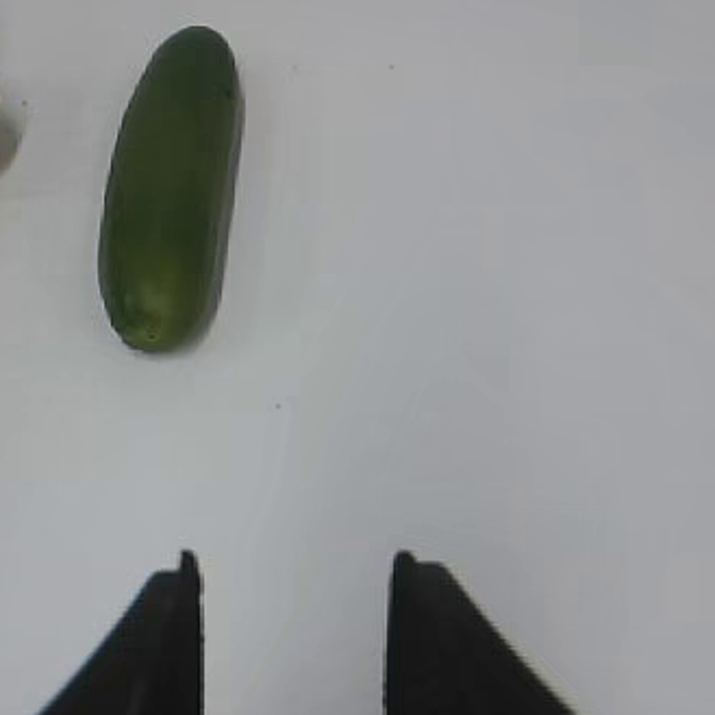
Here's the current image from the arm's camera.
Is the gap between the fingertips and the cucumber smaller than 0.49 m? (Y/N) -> Y
